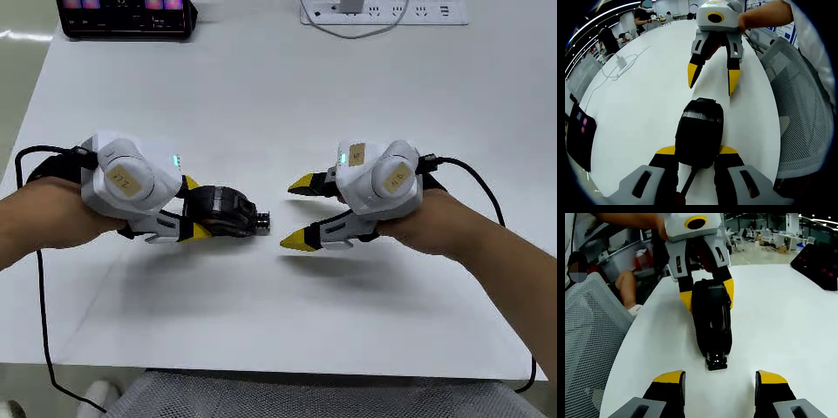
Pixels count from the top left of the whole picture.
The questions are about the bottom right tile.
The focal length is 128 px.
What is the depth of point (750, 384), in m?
0.132
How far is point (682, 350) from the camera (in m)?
0.185
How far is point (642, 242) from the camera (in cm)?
101.4
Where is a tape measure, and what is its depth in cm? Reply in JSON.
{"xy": [711, 319], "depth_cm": 15.2}
